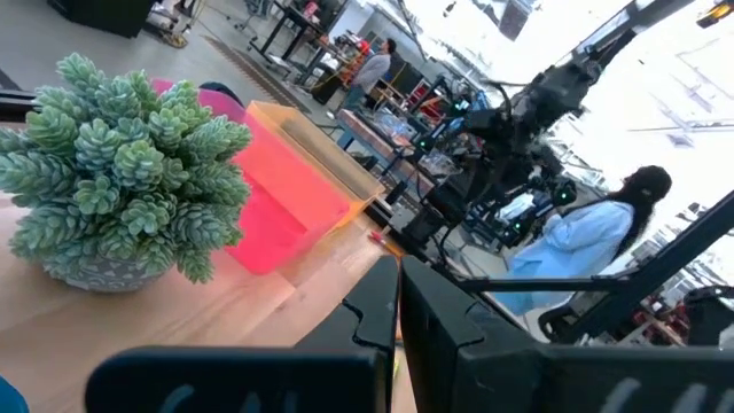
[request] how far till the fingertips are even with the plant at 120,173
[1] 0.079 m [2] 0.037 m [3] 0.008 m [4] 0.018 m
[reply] 1
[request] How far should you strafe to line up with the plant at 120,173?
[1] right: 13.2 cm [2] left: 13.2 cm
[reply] 2
